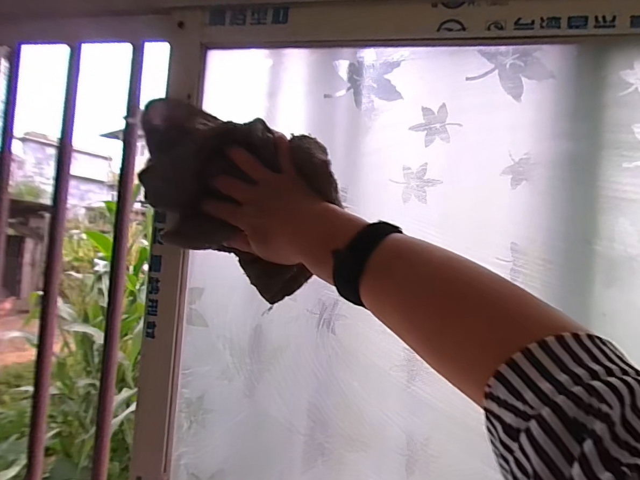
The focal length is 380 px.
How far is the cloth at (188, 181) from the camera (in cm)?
39.6
